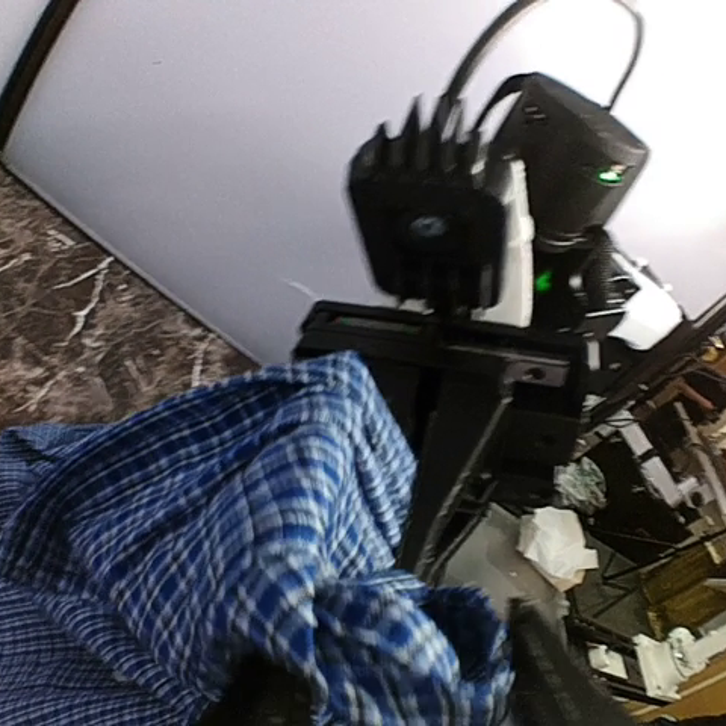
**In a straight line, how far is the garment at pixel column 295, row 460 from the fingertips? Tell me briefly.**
Estimated at 41 mm.

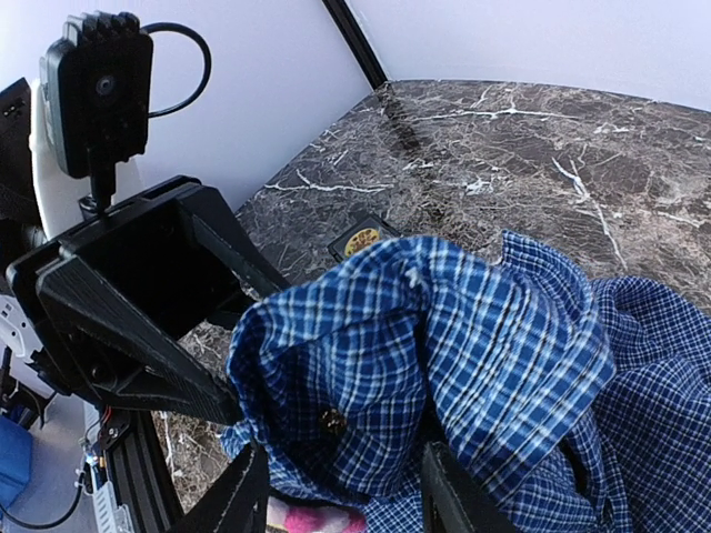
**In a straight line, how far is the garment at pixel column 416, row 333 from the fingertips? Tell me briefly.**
Estimated at 40 mm.

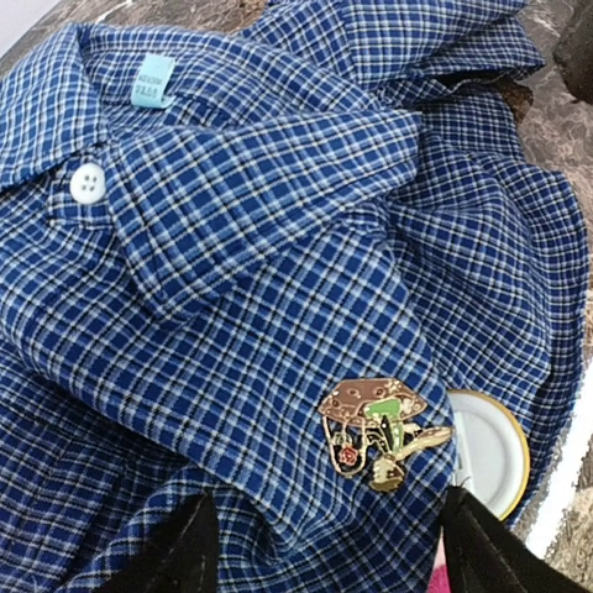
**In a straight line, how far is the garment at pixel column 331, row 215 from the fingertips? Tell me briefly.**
Estimated at 78 mm.

